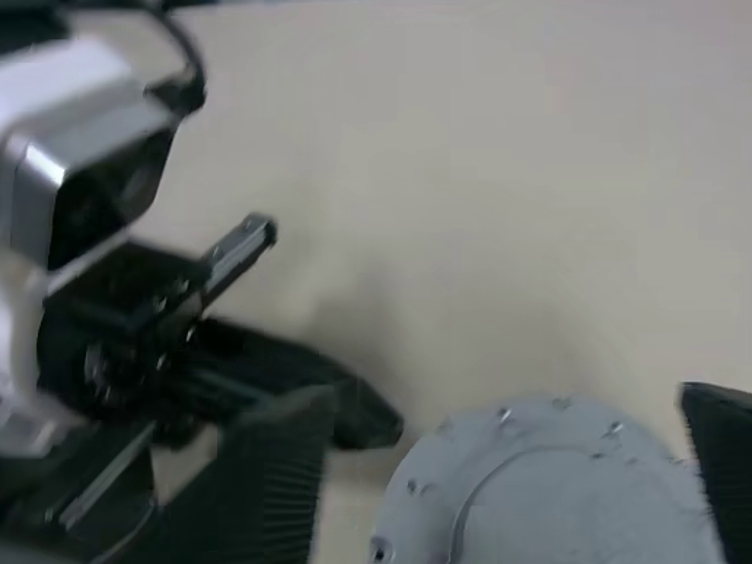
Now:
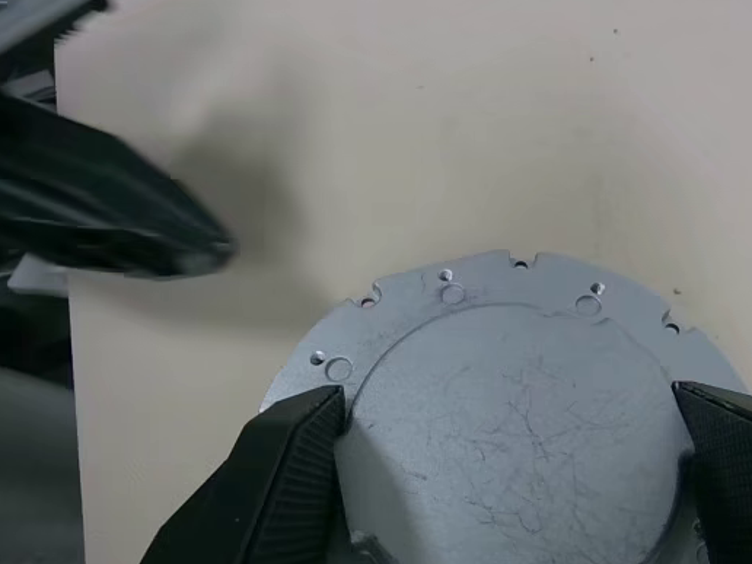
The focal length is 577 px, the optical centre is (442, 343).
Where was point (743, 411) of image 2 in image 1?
on the gripper
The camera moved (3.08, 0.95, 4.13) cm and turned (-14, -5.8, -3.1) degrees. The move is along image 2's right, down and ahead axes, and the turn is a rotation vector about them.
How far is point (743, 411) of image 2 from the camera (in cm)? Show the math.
Same point in image 1: it moves with the camera, so can't triangulate
Depth by eye: about 7.8 cm
